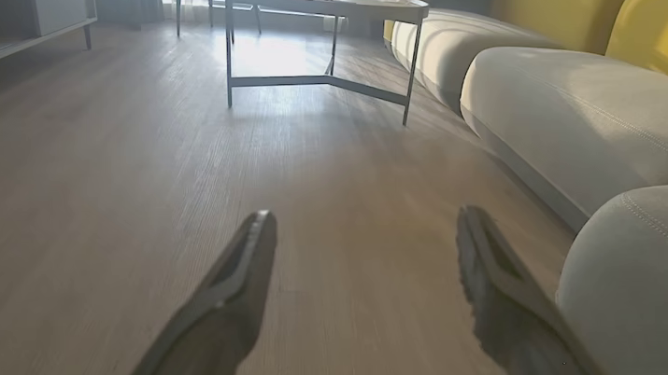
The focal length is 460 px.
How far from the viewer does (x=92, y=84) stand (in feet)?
6.459

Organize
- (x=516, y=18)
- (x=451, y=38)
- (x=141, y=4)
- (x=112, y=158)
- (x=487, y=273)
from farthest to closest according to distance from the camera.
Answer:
(x=141, y=4), (x=516, y=18), (x=451, y=38), (x=112, y=158), (x=487, y=273)

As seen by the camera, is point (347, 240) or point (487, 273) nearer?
point (487, 273)

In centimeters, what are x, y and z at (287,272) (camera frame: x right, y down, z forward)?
(-9.5, 17.4, 96.3)

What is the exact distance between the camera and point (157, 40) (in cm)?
274.1

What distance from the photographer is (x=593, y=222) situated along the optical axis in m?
0.657

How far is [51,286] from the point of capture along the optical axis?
35.75 inches

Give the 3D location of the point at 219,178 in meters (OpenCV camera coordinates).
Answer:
(-0.319, -0.028, 1.309)

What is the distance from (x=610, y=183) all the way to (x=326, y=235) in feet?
2.104

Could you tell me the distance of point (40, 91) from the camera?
184.4cm

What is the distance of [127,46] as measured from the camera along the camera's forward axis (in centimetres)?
256.6

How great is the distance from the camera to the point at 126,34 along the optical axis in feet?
9.232

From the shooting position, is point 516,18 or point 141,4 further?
point 141,4

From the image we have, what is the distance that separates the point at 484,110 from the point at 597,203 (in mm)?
638

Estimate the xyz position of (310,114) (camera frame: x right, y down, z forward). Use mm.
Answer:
(-92, -291, 1800)

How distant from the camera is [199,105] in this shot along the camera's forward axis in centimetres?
180.5

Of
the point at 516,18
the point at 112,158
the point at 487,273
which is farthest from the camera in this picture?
the point at 516,18

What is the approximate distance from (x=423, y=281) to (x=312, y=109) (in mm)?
1058

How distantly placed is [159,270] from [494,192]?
0.910 m

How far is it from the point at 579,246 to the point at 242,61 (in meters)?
2.040

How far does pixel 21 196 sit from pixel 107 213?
23.3cm

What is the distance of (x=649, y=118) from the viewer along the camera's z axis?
89.1 cm

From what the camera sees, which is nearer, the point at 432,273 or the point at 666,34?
the point at 432,273
